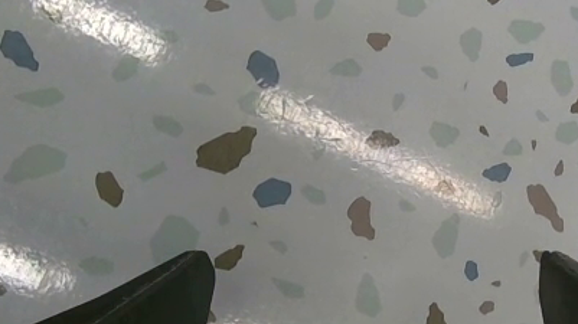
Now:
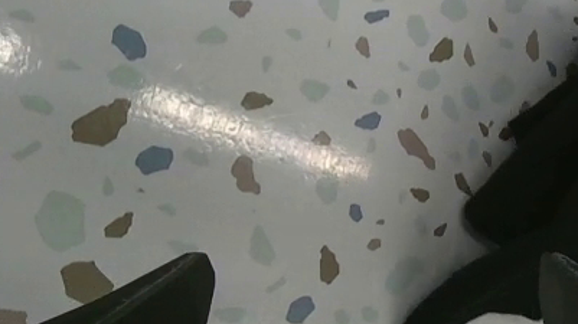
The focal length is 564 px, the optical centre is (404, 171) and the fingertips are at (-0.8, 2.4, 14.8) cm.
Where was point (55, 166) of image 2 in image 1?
[176, 190]
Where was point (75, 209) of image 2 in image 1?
[189, 236]
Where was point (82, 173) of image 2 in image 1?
[201, 200]
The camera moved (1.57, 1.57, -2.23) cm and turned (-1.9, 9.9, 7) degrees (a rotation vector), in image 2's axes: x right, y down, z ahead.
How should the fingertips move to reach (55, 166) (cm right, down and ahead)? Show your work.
Match in image 1: (176, 190)
Lens distortion: small
Without the rotation = (176, 190) rotated by (1.9, -9.9, -7) degrees = (57, 209)
Disparity in y = 209 − 166 = 43 px
Pixels from centre = 209 − 171 = 38 px
Depth = (focal length × move down − pixels from centre × move ahead) ÷ disparity = (564 × 1.57 − 38 × (-2.23)) ÷ 43 = (885.48 − (-84.74)) ÷ 43 = 970.22 ÷ 43 = 22.6 cm
Right of the camera ≈ -14.2 cm
Down from the camera ≈ -0.2 cm
From the fingertips = (right, down, depth) − fingertips = (-14.2, -0.2, 22.6) − (-0.8, 2.4, 14.8) = (-13.4, -2.6, 7.8) cm
If I closed now, would that point be between the fingertips? no
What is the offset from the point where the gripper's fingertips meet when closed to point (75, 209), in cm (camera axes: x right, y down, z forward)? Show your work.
Match in image 1: (189, 236)
Lens distortion: small
Without the rotation = (189, 236) rotated by (1.9, -9.9, -7) degrees = (79, 256)
Disparity in y = 256 − 209 = 47 px
Pixels from centre = 256 − 171 = 85 px
Depth = (focal length × move down − pixels from centre × move ahead) ÷ disparity = (564 × 1.57 − 85 × (-2.23)) ÷ 47 = (885.48 − (-189.55)) ÷ 47 = 1075.03 ÷ 47 = 22.9 cm
Right of the camera ≈ -13.5 cm
Down from the camera ≈ 1.6 cm
From the fingertips = (right, down, depth) − fingertips = (-13.5, 1.6, 22.9) − (-0.8, 2.4, 14.8) = (-12.7, -0.8, 8.1) cm
If I closed now, would that point be between the fingertips? no
